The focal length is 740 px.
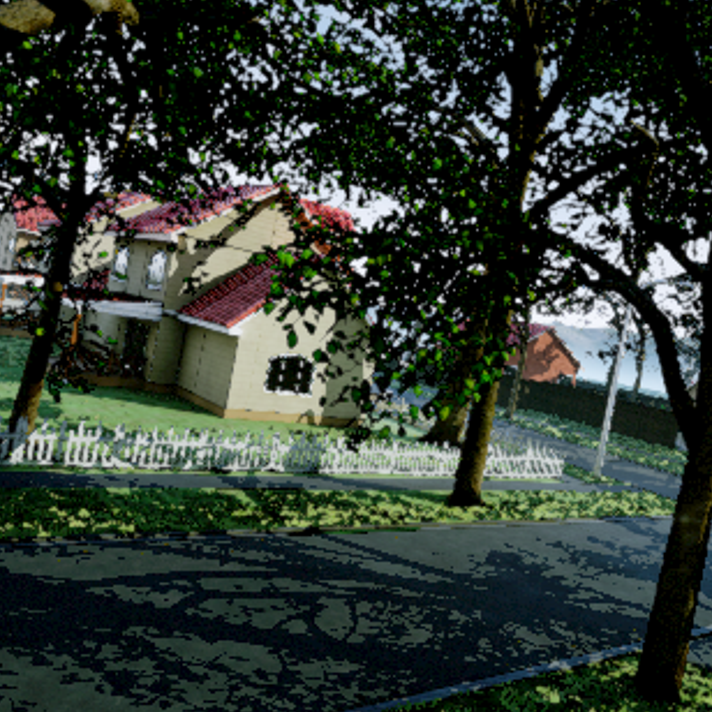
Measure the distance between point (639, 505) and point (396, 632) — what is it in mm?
16253

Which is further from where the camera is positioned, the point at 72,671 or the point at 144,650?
the point at 144,650

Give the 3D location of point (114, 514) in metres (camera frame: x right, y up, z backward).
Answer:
(-4.55, -3.13, -15.90)

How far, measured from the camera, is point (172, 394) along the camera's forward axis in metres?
32.6

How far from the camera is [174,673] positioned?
985 centimetres

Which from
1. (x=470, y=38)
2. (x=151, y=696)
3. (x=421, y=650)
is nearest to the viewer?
(x=151, y=696)

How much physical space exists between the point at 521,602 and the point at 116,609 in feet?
22.9

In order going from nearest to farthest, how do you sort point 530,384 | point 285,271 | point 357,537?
point 285,271
point 357,537
point 530,384

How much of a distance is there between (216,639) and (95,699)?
206 centimetres

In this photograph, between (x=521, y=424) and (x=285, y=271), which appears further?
(x=521, y=424)

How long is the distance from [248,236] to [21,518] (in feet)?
66.1

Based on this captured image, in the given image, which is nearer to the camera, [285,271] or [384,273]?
[285,271]

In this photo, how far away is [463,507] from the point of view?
67.9 ft

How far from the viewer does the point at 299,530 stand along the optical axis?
1665 centimetres

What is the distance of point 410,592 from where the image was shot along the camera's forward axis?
13622mm

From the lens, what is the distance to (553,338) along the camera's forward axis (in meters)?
66.1

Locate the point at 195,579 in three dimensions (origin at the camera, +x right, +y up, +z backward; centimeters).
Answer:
(-251, -371, -1310)

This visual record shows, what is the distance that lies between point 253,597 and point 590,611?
637 centimetres

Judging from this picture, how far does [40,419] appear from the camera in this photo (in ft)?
76.6

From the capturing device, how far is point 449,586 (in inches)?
561

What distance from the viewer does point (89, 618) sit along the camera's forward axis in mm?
11170

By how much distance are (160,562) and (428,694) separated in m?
5.71

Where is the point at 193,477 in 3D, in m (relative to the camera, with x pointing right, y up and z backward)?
(-3.78, -3.00, -19.47)
